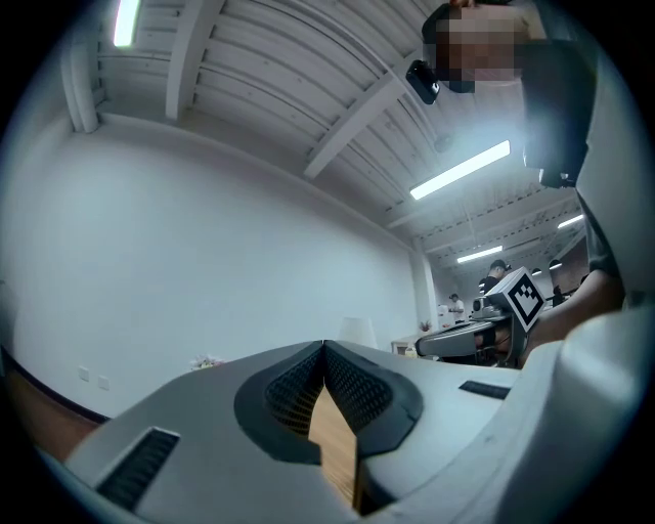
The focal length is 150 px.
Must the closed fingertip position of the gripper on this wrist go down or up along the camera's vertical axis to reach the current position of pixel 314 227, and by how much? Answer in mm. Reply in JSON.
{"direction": "up", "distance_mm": 354}

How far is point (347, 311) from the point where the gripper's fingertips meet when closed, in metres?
1.419

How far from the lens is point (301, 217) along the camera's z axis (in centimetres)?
141.1

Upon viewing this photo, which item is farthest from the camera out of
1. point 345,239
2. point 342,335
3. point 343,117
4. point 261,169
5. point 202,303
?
point 345,239

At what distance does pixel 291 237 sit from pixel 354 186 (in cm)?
108.9

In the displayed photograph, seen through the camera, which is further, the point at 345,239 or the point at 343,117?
the point at 345,239

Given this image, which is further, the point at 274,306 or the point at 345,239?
the point at 345,239

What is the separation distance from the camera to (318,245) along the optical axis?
1.449 metres

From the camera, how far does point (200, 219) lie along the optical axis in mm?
890

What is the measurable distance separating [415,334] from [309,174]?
2667 mm

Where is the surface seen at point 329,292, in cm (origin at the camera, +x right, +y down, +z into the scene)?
(2.4, 30.6, 137.6)

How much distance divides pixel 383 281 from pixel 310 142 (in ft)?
5.904

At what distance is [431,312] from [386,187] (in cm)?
212.0

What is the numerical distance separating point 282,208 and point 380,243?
1424 millimetres

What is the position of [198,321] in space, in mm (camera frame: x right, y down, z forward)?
(-773, 383, 731)

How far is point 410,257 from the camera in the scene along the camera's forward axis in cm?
268.7

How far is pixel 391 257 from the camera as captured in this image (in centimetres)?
220.2

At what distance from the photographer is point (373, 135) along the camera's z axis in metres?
1.175

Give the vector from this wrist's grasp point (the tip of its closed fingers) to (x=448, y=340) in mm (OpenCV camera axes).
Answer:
(133, 41, 28)

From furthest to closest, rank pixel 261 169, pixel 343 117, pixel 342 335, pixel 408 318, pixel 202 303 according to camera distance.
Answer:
pixel 408 318, pixel 261 169, pixel 343 117, pixel 202 303, pixel 342 335

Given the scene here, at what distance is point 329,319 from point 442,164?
2033mm

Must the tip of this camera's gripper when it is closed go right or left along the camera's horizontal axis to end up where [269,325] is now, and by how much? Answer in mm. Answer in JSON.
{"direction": "left", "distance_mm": 407}

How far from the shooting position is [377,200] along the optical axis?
197.9 cm

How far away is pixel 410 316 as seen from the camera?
2.167 m

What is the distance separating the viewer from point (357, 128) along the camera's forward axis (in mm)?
950

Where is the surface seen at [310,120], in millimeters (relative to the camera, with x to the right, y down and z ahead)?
(-138, -1213, 1075)
